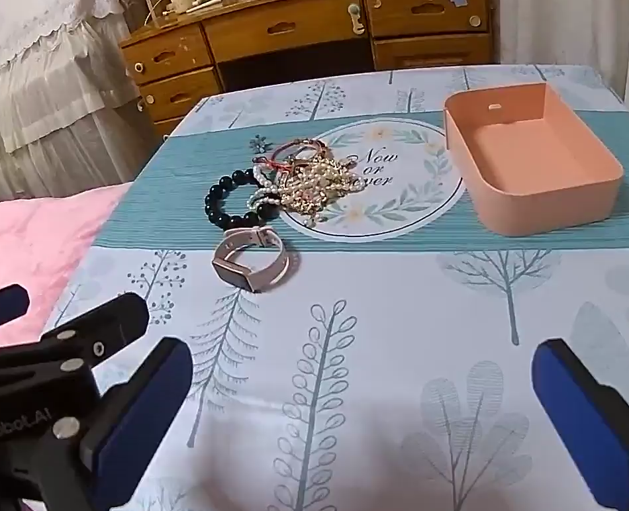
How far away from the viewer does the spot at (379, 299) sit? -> 29.7 centimetres
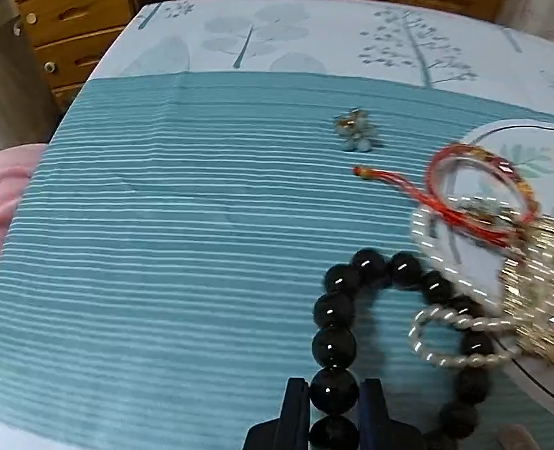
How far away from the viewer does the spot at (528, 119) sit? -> 22.9 centimetres
